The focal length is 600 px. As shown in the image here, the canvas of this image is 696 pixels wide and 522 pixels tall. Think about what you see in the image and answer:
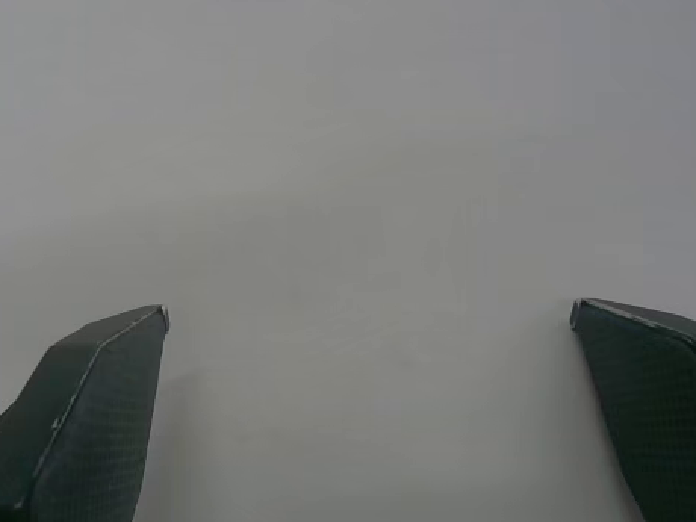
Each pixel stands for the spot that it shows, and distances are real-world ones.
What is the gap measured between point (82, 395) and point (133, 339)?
1.9cm

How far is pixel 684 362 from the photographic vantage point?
0.074 metres

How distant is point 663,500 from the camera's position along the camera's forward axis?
3.09 inches

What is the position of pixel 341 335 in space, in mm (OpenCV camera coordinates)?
(-1, 14, 109)

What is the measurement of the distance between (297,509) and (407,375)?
2.9 cm

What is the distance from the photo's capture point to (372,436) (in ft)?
0.326

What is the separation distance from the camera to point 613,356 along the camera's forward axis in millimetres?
90

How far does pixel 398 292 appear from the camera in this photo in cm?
11.3

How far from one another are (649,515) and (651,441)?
1.0cm

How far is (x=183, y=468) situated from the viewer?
99 mm

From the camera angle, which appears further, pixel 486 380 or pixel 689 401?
pixel 486 380

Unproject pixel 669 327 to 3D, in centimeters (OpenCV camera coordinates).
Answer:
(4.1, 0.9, 7.9)

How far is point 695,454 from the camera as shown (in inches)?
2.85

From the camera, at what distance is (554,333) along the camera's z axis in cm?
10.6

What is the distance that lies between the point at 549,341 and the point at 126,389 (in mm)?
70

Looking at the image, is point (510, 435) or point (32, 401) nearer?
point (32, 401)

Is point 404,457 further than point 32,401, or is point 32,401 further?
point 404,457

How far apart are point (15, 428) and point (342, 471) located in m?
0.053

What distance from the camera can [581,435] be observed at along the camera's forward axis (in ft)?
0.319

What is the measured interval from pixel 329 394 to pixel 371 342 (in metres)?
0.012

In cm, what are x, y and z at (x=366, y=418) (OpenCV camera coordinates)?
(0.3, 2.7, 10.1)
